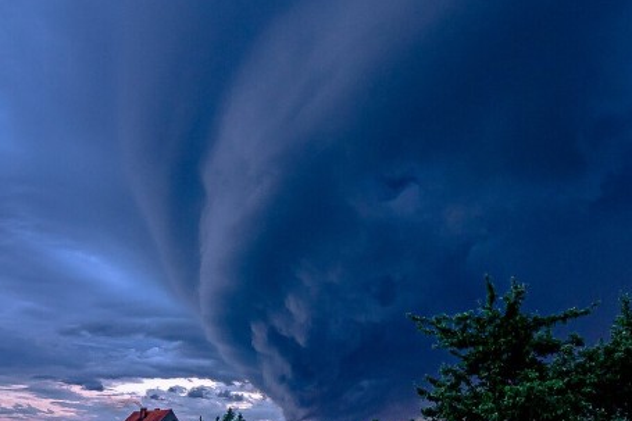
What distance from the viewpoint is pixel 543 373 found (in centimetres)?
1561

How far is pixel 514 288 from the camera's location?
663 inches

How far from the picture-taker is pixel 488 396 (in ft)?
50.0

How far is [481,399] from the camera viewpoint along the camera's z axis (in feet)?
51.3

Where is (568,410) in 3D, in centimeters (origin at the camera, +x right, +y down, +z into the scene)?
(719, 580, 1412)

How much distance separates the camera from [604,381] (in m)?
15.7

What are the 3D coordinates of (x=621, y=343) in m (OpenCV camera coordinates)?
(9.36, 4.23, 15.54)

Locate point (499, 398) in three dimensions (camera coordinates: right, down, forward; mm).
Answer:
(5617, 5865, 15202)

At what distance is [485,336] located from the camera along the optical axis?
16503 mm

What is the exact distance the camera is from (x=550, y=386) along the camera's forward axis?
14.1 metres

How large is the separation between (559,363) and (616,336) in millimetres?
2100

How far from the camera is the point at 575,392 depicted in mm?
15059

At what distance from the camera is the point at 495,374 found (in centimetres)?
1579
